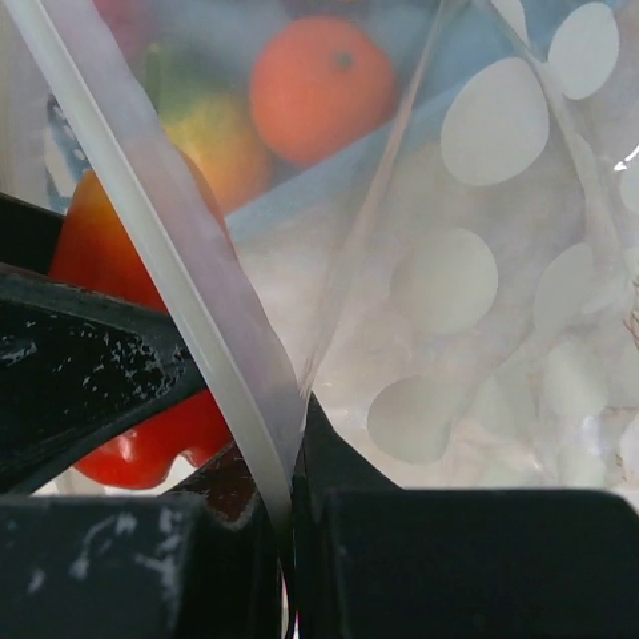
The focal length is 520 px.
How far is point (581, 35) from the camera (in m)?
0.268
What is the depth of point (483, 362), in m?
0.305
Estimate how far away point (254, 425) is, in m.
0.093
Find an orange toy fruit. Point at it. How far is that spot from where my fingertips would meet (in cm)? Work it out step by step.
Where the fingertips would meet: pixel (292, 394), depth ≈ 14.9 cm
Orange toy fruit: pixel (322, 83), depth ≈ 28.7 cm
Forward = object depth − fingertip depth = 28.7 − 14.9 = 13.8 cm
Right of the fingertips ≈ 1.3 cm
Down from the fingertips ≈ -15.3 cm
Straight-line distance = √(forward² + right² + down²) = √(13.8² + 1.3² + (-15.3)²) = 20.6 cm
